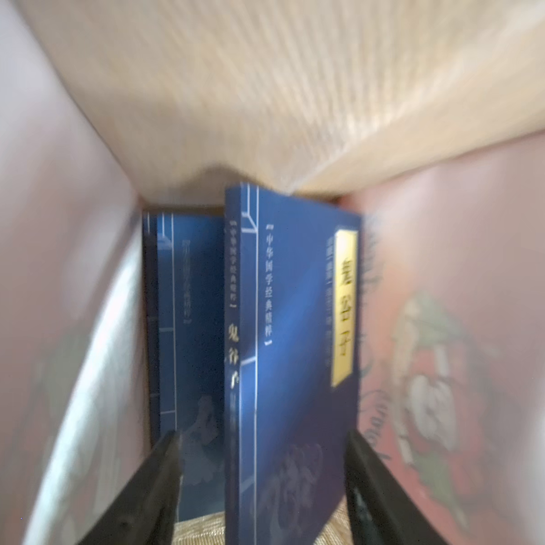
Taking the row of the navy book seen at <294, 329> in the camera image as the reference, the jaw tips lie below it.
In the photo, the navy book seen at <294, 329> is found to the right of the gripper.
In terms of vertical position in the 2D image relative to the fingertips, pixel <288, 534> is further down.
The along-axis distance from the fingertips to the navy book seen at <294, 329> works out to 5.3 cm.
